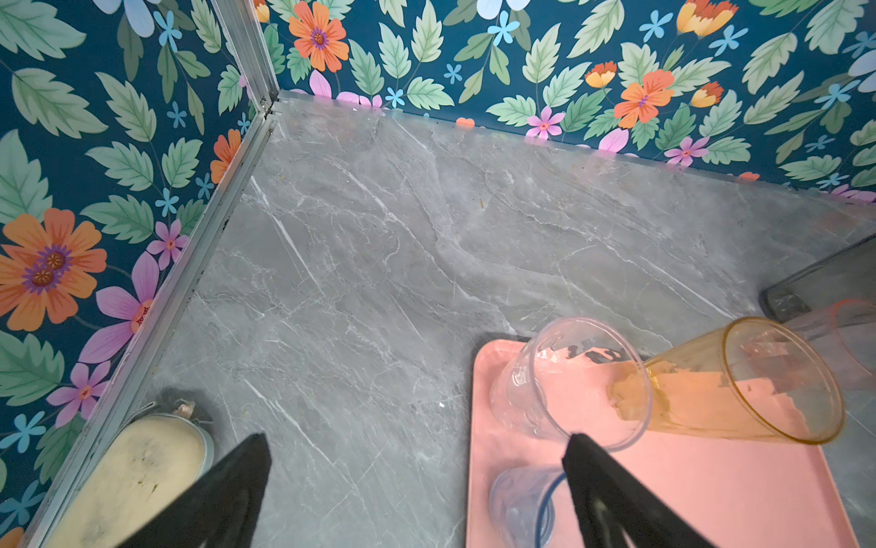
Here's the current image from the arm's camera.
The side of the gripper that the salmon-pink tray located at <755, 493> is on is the right.
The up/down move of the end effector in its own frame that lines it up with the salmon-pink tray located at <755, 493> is 23.9 cm down.
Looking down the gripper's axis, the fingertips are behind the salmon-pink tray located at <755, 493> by 12.2 cm.
